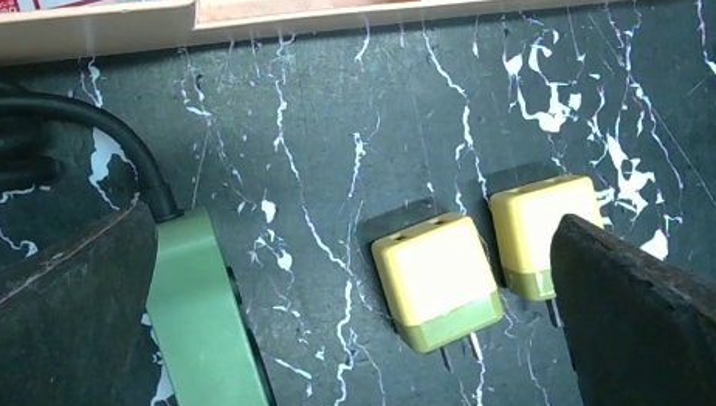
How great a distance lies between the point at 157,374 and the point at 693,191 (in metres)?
0.26

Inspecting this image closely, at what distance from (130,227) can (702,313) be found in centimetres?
10.2

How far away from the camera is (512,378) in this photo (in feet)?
1.00

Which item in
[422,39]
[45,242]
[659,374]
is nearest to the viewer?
[659,374]

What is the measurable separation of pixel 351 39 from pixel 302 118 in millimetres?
39

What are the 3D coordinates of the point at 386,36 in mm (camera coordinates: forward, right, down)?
(278, 12, -70)

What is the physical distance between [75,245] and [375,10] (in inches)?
5.89

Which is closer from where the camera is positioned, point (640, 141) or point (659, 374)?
point (659, 374)

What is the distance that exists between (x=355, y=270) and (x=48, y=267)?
0.19 meters

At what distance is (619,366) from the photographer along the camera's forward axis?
0.368ft

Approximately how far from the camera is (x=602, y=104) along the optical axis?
0.30 meters

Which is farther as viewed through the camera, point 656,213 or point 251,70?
point 656,213

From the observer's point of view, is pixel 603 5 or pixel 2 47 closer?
pixel 2 47

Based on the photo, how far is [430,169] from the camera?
0.29 metres

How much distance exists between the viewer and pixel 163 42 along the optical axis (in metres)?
0.24

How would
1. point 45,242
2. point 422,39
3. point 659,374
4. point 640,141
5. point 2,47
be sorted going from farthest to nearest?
point 640,141 → point 422,39 → point 45,242 → point 2,47 → point 659,374

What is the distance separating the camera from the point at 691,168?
1.046ft

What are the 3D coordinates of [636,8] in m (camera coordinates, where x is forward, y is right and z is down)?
(0.304, 0.130, -0.091)

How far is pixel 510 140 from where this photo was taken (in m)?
0.29

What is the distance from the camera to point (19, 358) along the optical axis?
0.09 metres

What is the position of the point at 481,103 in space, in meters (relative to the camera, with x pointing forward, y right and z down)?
(0.291, 0.054, -0.044)

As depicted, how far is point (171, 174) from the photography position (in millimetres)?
263

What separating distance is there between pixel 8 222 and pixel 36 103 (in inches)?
2.08
